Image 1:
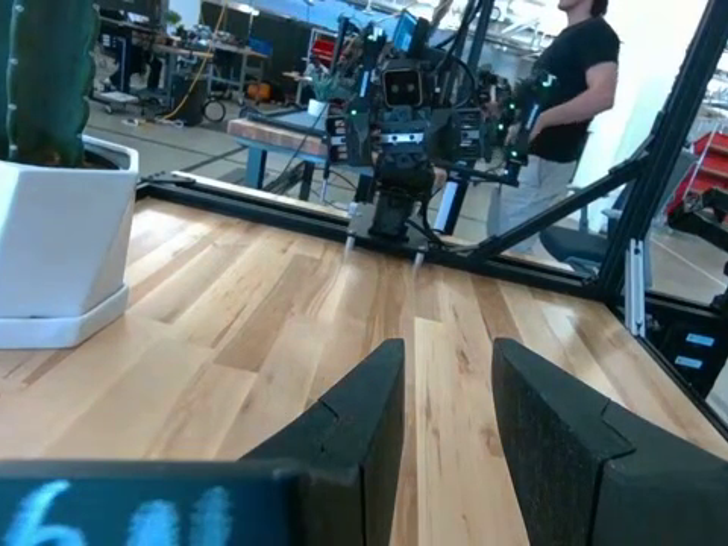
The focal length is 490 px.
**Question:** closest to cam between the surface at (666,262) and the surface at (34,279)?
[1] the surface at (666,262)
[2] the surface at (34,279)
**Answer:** 2

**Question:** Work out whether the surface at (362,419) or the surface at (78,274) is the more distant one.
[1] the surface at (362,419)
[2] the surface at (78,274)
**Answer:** 2

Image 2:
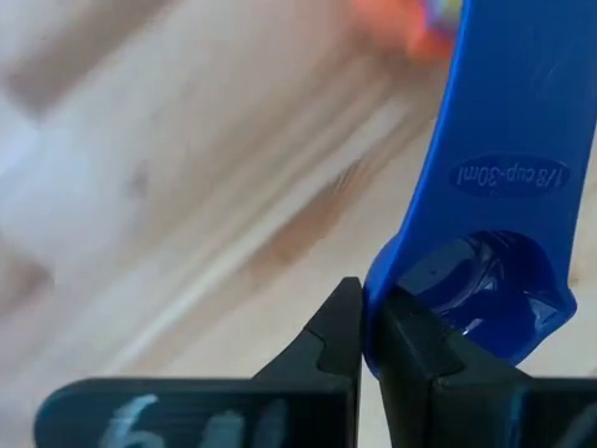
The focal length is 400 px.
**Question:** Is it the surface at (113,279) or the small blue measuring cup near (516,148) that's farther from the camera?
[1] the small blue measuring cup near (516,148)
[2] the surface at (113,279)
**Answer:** 2

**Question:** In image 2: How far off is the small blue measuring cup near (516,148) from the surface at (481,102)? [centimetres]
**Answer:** 1.3 centimetres

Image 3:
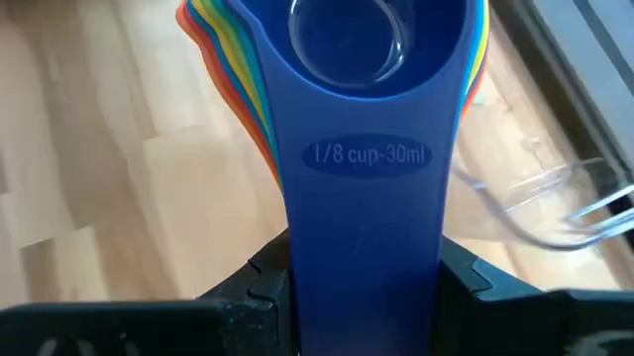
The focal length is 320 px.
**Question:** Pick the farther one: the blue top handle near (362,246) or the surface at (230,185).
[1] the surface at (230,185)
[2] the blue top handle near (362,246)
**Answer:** 1

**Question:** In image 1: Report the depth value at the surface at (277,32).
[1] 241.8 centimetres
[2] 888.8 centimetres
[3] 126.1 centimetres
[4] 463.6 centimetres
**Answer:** 4

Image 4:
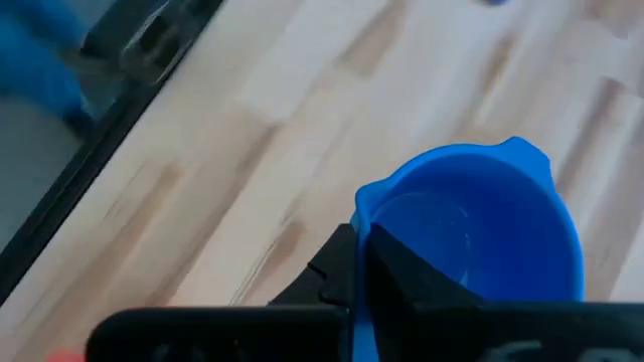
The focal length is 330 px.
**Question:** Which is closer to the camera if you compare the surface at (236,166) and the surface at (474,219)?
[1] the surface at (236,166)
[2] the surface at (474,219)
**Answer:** 2

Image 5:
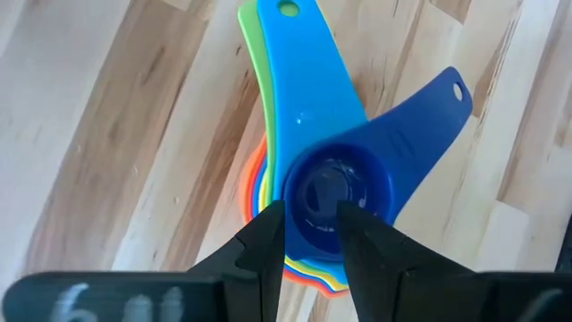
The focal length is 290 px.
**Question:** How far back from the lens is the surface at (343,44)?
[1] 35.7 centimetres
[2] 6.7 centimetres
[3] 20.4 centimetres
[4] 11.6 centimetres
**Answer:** 3

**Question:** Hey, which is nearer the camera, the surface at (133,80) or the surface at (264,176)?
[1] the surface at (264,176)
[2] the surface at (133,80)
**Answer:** 1

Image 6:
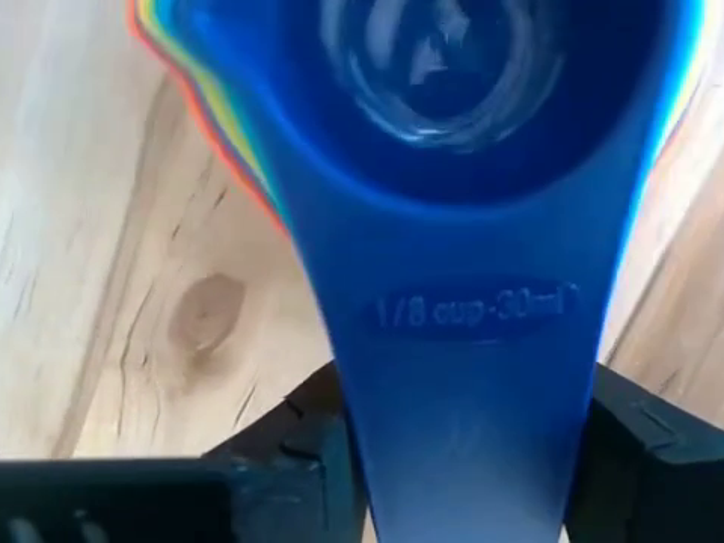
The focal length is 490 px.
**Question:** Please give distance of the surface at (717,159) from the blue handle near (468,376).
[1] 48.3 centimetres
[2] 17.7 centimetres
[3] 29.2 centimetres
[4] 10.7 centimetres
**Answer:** 4

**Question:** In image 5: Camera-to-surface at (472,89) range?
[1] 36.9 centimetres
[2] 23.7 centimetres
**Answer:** 2

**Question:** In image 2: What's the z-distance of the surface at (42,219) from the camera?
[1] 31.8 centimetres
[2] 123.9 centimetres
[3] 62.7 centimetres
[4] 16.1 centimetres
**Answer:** 4

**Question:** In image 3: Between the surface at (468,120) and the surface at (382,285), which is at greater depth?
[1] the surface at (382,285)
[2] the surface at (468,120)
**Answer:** 2

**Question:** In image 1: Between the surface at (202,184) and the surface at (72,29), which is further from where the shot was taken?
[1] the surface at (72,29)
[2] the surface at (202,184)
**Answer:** 2

